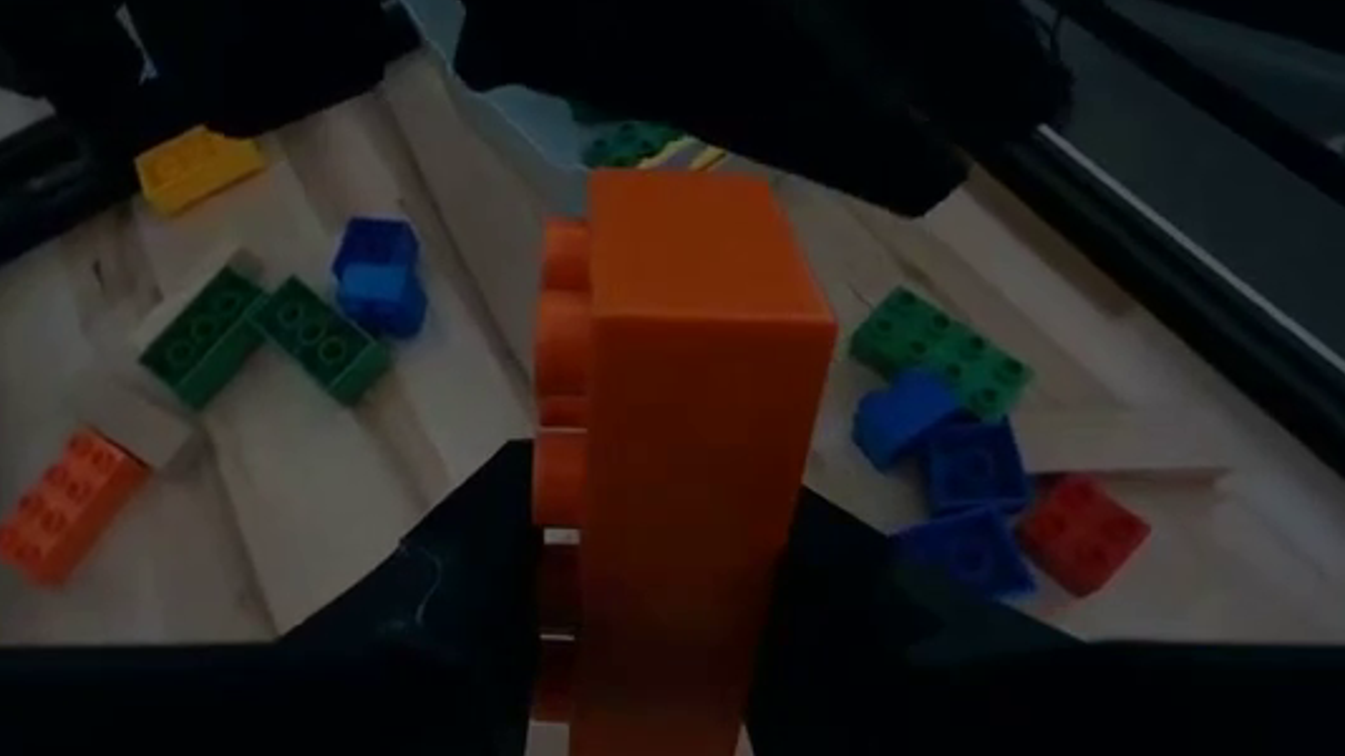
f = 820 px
The orange studded block at pixel (69, 507) less wide than 6cm?
Yes.
What's the z-distance of the orange studded block at pixel (69, 507) from the camera in cm? Number only.
36
